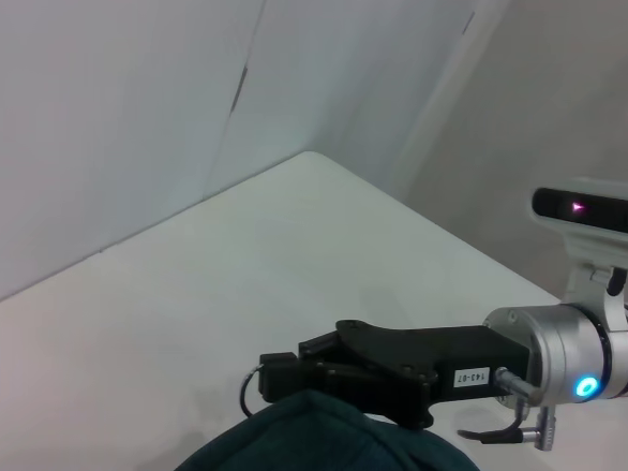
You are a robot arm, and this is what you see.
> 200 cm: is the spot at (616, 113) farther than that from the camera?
no
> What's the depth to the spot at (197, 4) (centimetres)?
44.0
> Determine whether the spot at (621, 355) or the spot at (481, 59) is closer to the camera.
spot at (621, 355)
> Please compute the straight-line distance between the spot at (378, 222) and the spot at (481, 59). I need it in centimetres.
73.3
